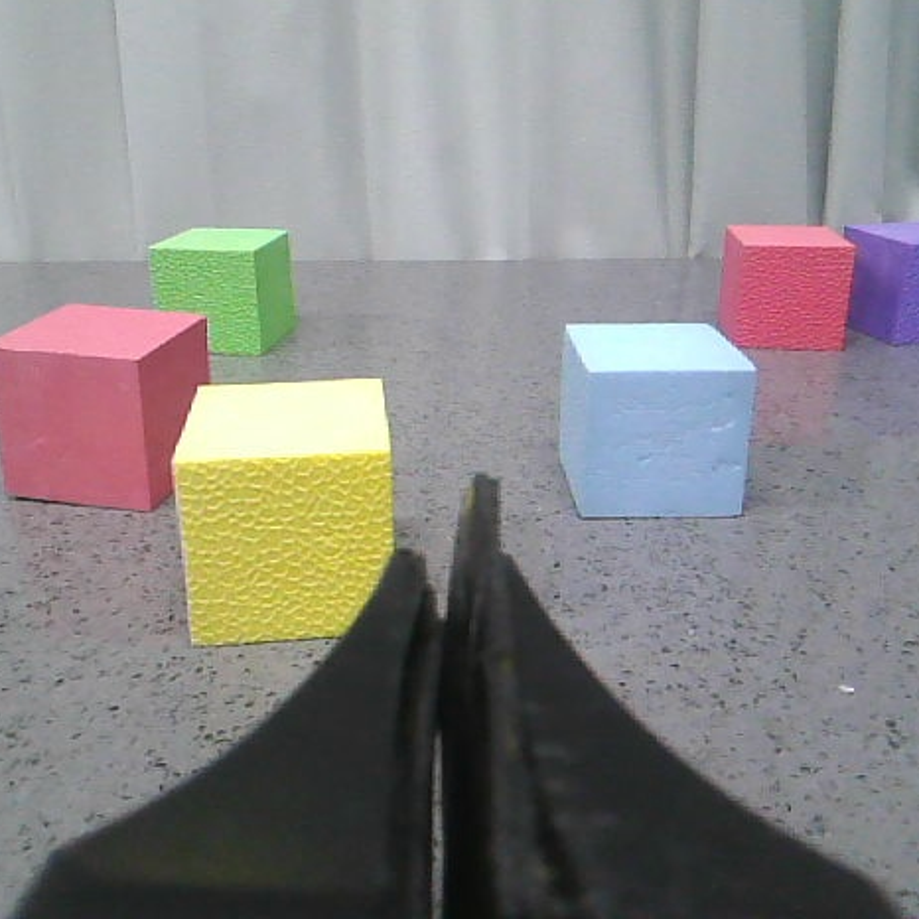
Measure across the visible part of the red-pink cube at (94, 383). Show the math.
True span ≈ 8.1 cm
Edges: (85, 503), (101, 307)
Span in pixels = √((101 − 85)² + (503 − 307)²) = 197 px
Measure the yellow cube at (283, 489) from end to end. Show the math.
True span ≈ 8.1 cm
Edges: (277, 383), (292, 637)
Span in pixels = √((292 − 277)² + (637 − 383)²) = 254 px
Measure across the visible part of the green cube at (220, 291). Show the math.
True span ≈ 8.0 cm
Edges: (154, 291), (292, 291)
Span in pixels = 292 − 154 = 138 px
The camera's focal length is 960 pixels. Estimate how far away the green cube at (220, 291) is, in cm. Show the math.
Depth = focal length × true span / span in pixels = 960 × 8.0 / 138 = 55.7 cm
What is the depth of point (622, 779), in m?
0.071
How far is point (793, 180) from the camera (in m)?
0.777
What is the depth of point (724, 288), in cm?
58.9
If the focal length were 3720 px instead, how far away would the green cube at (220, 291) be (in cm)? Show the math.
Depth = focal length × true span / span in pixels = 3720 × 8.0 / 138 = 215.7 cm
